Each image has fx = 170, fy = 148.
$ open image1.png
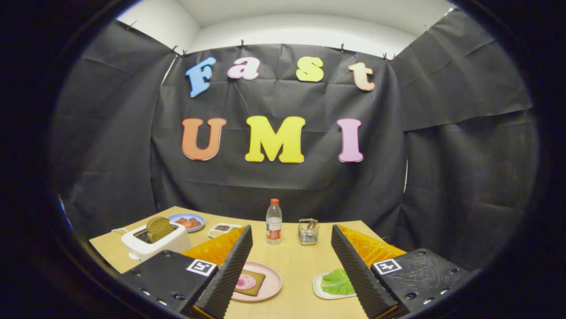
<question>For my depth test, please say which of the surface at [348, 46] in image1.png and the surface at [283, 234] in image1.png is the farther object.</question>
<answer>surface at [348, 46] in image1.png</answer>
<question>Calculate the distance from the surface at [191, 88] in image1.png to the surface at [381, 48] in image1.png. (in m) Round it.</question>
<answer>1.63</answer>
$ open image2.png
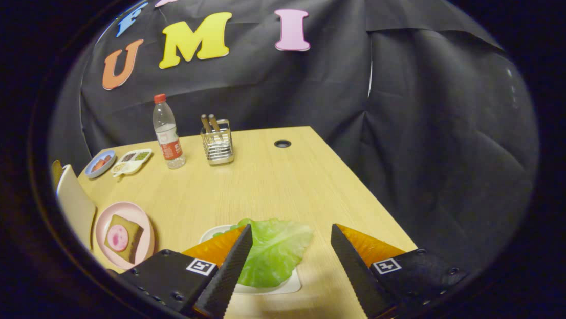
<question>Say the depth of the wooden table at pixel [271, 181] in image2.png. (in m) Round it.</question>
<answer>0.38</answer>
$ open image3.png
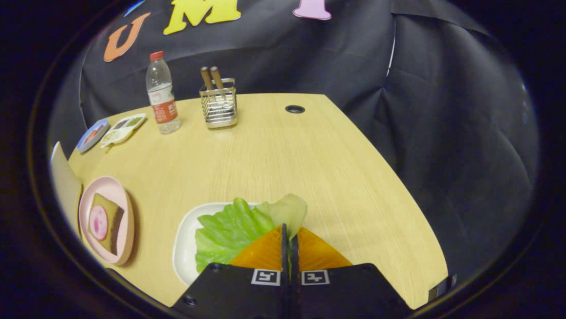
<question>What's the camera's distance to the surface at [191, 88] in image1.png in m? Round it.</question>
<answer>0.97</answer>
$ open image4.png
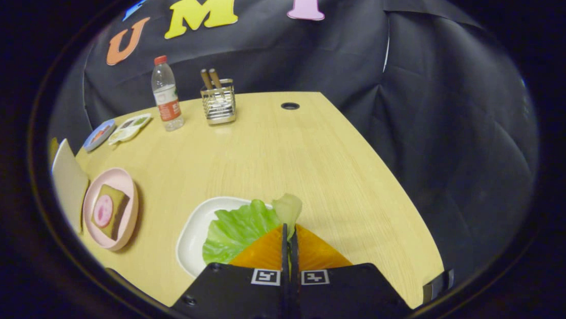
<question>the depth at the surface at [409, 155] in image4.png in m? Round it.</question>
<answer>0.55</answer>
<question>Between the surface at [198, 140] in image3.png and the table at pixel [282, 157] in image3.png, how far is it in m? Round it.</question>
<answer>0.20</answer>
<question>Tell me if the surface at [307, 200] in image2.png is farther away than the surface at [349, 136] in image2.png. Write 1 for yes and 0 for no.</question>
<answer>0</answer>
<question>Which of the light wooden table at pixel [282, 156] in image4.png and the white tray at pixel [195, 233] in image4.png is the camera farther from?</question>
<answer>light wooden table</answer>
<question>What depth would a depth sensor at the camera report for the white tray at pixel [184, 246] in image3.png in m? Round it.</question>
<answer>0.15</answer>
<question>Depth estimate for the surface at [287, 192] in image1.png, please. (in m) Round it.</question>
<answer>0.97</answer>
